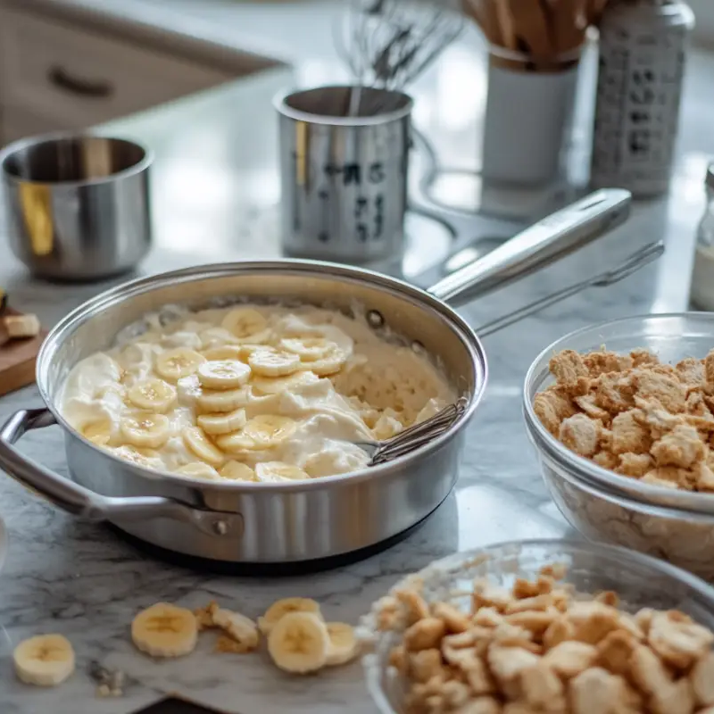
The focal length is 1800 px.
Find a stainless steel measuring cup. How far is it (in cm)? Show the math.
Location: (344, 174)
Edges: (343, 261), (346, 88)
Apparent size = √((346 - 343)² + (261 - 88)²) = 173 px
Actual size ≈ 12.4 cm
Depth = focal length · actual size / apparent size = 1800 · 12.4 / 173 = 129.0 cm
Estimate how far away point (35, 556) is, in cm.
100.2
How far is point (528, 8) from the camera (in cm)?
131.6
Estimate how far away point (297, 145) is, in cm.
127.6
